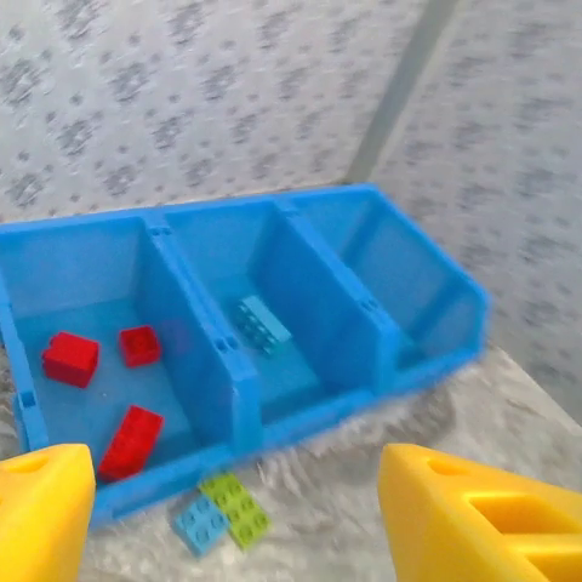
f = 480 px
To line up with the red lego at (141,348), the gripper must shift left.
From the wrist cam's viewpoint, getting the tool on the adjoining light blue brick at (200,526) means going down.
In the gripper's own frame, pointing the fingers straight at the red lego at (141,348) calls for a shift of 8.9 centimeters to the left and 17.3 centimeters down.
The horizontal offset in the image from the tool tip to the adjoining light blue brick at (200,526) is 2.5 centimeters to the left.
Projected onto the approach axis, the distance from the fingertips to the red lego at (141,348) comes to 31.7 centimeters.
